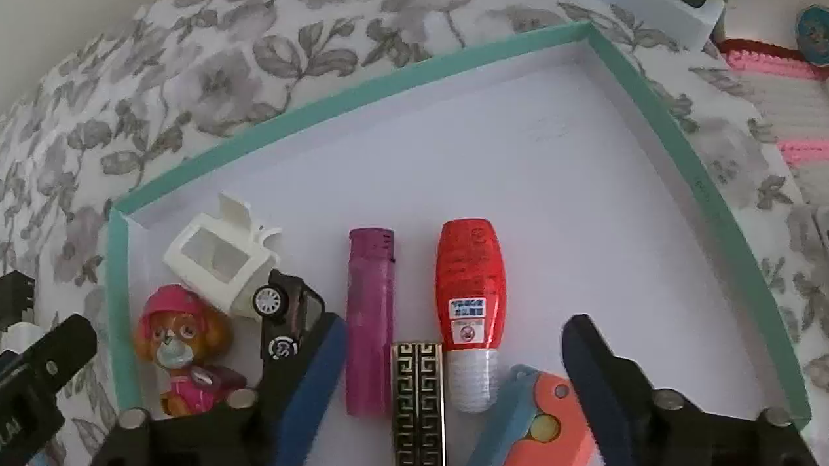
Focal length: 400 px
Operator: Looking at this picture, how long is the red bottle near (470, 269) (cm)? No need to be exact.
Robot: 8 cm.
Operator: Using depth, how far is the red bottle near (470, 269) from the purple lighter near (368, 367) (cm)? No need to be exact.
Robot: 6 cm.
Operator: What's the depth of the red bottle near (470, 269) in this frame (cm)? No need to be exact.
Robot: 15 cm.
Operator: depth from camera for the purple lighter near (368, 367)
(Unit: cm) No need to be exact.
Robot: 15 cm.
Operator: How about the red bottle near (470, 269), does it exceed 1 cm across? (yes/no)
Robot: Yes.
